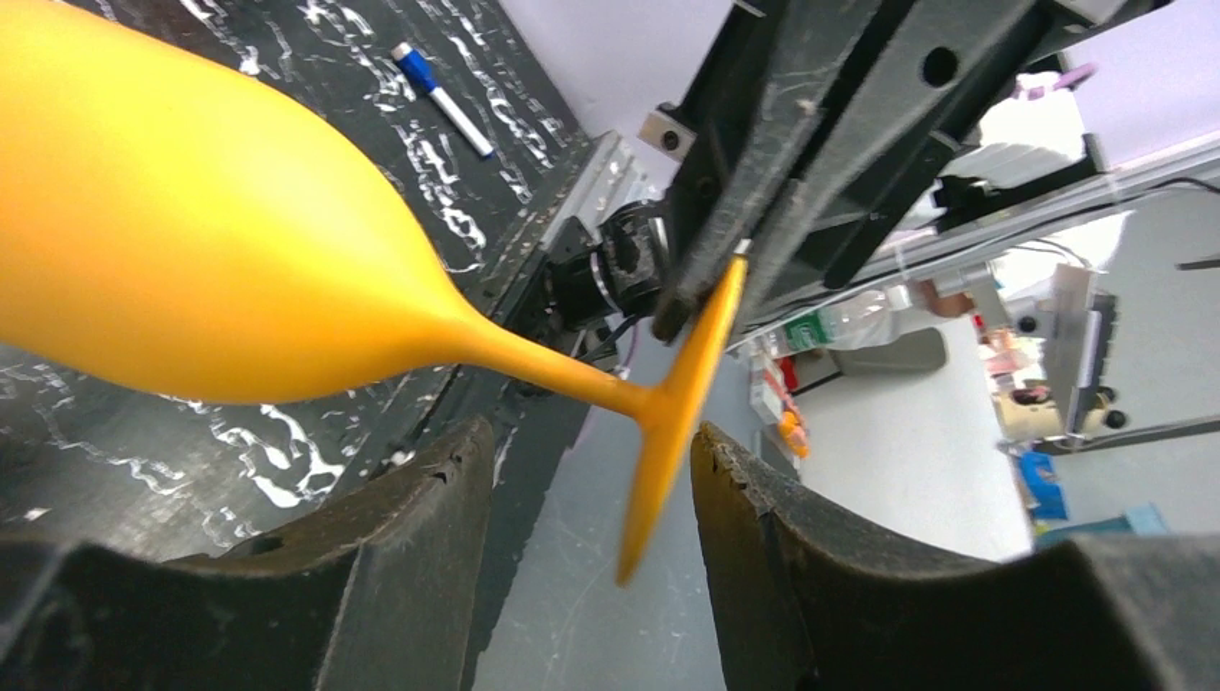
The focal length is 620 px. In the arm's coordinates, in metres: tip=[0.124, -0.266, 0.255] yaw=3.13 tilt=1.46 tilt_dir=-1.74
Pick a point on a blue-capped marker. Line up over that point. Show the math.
Blue-capped marker: at (409, 61)
Where the gripper would land: (160, 544)
Error right in the image ≈ 0.055 m
Error up in the image ≈ 0.378 m
Image right, in the arm's axes = (cos(yaw), sin(yaw)) = (cos(3.13), sin(3.13)) = (-1.000, 0.012)
Image up, in the arm's axes = (-sin(yaw), cos(yaw)) = (-0.012, -1.000)
Move = error right · image right + error up · image up = 0.055 · (-1.000, 0.012) + 0.378 · (-0.012, -1.000) = (-0.060, -0.377) m
Target = tip + move = (0.124, -0.266) + (-0.060, -0.377) = (0.064, -0.643) m
Length of the move = √((-0.060)² + (-0.377)²) = 0.382 m
Lined up already (within 0.02 m)? 0.382 ≥ 0.02, so no
